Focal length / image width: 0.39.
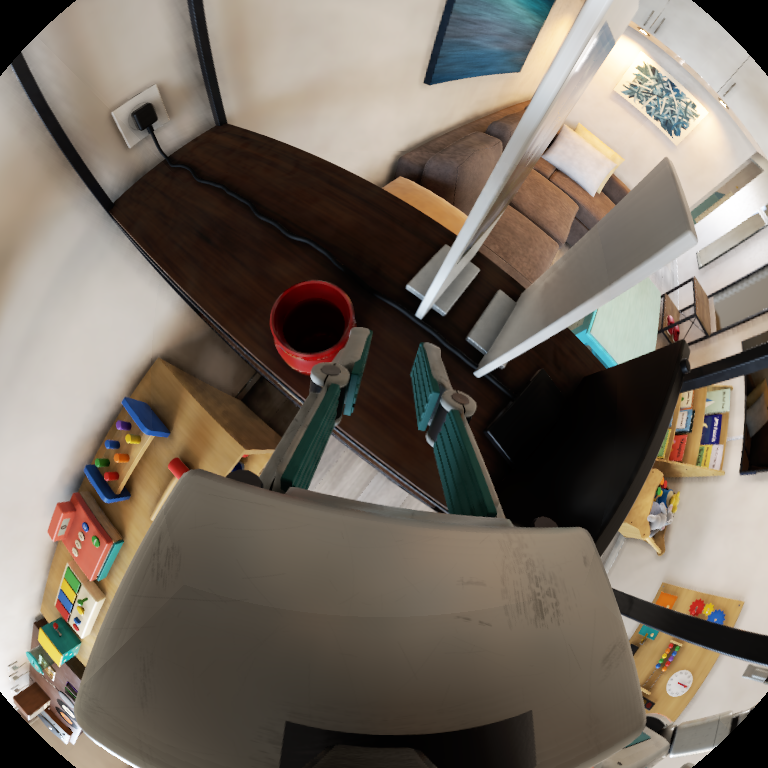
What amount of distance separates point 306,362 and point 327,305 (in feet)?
0.213

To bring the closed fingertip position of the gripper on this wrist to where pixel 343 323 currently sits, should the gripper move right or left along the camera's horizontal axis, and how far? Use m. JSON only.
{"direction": "left", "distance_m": 0.042}

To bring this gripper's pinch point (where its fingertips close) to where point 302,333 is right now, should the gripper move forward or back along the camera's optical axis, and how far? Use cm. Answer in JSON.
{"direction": "forward", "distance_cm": 9.7}

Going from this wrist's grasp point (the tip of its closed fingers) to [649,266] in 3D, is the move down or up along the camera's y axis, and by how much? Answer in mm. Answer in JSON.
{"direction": "up", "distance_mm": 41}

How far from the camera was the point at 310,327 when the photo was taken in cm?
27.1

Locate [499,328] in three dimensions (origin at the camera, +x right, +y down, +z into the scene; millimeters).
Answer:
(122, -59, 293)

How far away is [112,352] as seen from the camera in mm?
497

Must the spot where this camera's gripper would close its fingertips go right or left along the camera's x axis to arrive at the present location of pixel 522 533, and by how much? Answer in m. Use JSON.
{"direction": "right", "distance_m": 0.025}

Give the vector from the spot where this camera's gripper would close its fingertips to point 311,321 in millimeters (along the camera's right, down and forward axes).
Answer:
(-73, -49, 99)

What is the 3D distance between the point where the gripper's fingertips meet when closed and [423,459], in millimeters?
124

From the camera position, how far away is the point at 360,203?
31.7cm

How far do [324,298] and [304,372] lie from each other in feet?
0.208

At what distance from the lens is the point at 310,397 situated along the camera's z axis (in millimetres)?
118

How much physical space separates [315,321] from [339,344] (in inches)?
3.06

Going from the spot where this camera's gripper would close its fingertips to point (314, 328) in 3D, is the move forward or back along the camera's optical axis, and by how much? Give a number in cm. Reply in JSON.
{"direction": "forward", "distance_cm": 10.0}

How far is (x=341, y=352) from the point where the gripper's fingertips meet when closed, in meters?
0.032

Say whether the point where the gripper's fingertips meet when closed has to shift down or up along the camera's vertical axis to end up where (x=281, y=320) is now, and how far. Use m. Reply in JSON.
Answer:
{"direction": "up", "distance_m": 0.040}

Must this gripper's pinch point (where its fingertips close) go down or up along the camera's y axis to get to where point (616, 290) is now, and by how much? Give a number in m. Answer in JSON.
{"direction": "up", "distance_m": 0.036}

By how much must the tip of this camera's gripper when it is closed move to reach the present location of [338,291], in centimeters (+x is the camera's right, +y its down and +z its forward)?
(-4.0, -6.1, 4.7)

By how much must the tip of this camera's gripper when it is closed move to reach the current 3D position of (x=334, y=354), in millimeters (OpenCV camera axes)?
(-41, -11, 46)
